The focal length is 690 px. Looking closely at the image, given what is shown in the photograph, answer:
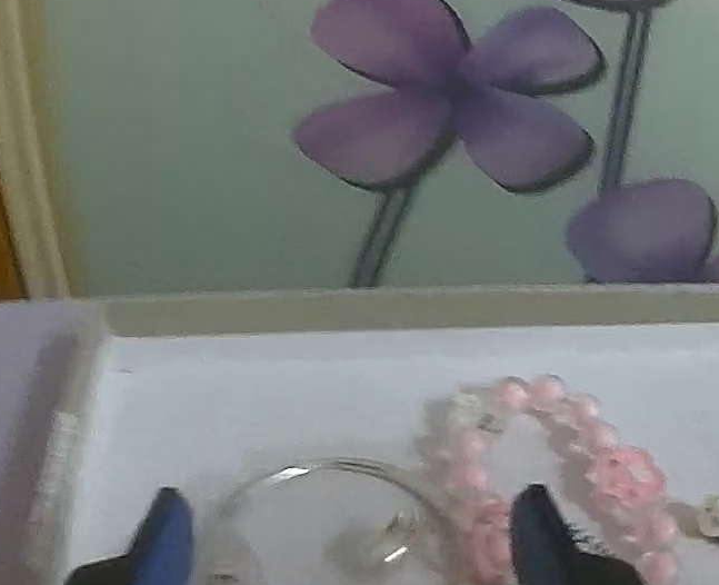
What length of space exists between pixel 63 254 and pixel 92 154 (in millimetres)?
114

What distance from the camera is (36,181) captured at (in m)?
0.556

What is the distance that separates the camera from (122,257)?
63.5 cm

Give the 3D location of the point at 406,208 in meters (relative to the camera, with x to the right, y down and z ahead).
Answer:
(0.044, -0.080, 0.646)

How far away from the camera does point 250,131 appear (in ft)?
1.896

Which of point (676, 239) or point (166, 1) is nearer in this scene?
point (166, 1)

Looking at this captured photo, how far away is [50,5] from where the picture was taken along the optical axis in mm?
478

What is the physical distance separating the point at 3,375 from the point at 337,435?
4.88 inches

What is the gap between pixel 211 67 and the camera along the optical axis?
1.757 feet

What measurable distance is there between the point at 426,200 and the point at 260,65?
20.4 cm

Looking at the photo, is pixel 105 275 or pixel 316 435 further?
pixel 105 275

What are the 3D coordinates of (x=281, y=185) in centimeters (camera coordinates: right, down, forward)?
(-7.0, -9.8, 61.4)

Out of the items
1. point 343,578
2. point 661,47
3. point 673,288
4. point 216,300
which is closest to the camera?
point 343,578

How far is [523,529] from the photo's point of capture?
0.105m

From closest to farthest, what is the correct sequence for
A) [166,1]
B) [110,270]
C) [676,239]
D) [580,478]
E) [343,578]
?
[343,578], [580,478], [166,1], [110,270], [676,239]

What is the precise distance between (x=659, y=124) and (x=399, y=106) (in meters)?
0.264

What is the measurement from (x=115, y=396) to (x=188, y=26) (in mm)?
393

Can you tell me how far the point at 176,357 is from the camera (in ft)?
0.742

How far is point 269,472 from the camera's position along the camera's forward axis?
19.7 cm

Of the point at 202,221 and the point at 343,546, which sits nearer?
the point at 343,546

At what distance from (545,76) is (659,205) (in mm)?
209

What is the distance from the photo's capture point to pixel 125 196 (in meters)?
0.597

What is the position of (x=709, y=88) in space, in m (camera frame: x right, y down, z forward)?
(0.348, -0.208, 0.597)
